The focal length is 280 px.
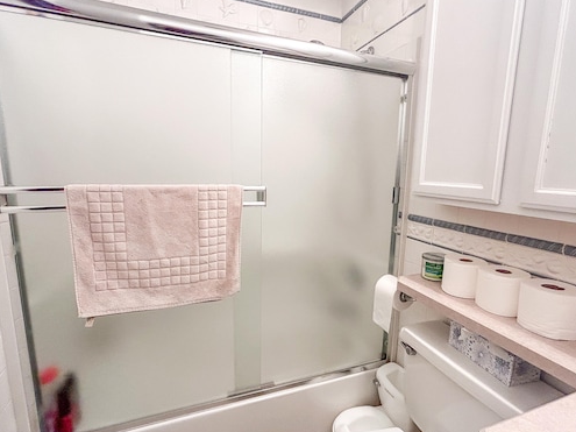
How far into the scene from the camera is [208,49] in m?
0.98

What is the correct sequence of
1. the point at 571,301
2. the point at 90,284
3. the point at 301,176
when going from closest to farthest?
the point at 571,301, the point at 90,284, the point at 301,176

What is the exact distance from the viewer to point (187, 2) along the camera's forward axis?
1.51 metres

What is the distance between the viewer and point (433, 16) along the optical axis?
34.4 inches

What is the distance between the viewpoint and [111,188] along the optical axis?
2.77 ft

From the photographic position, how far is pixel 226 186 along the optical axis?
969mm

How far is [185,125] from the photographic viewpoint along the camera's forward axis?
3.29ft

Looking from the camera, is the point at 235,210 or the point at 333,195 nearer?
the point at 235,210

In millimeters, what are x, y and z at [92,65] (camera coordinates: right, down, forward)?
(-608, -468, 891)

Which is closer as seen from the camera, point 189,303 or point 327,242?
point 189,303

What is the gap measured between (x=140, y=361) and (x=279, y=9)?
1.93 m

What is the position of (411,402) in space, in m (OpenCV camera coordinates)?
(0.44, 0.66, 0.98)

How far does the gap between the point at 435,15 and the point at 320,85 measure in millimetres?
444

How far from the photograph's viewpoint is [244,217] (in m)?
1.13

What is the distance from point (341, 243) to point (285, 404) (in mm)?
758

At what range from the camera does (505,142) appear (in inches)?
27.1

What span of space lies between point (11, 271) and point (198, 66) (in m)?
0.89

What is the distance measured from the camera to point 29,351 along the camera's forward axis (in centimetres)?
95

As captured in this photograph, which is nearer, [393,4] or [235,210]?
[235,210]

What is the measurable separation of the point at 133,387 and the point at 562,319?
137 cm

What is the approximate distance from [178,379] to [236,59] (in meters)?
1.25

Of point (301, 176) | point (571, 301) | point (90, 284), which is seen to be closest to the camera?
point (571, 301)

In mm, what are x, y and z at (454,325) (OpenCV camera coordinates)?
(528, 347, 870)
